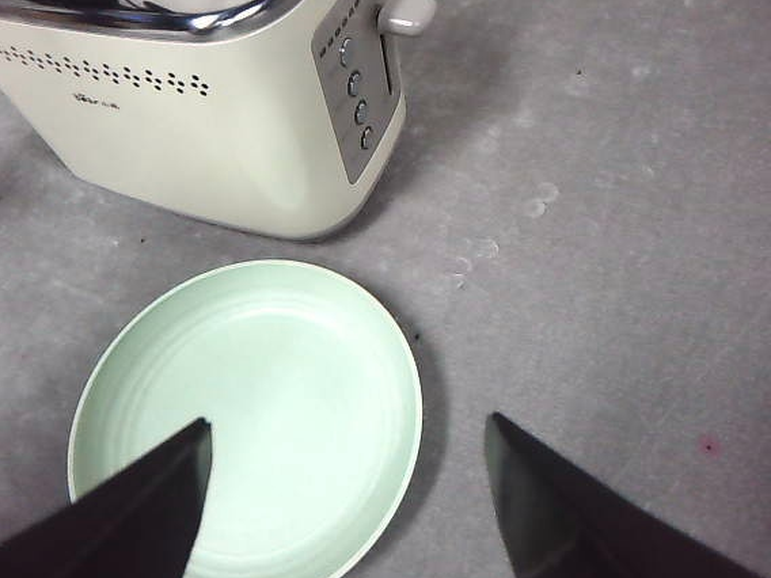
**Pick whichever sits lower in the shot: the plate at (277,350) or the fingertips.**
the fingertips

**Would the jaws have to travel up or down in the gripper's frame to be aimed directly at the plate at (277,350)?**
down

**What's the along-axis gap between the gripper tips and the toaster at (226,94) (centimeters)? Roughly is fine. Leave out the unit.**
21

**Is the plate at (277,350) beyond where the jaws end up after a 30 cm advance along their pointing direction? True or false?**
false

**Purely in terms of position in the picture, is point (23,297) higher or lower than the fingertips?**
higher

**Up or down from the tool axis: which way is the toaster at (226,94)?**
up

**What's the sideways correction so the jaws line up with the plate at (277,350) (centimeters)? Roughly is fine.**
4 left

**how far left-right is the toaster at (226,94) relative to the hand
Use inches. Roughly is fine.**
2 left

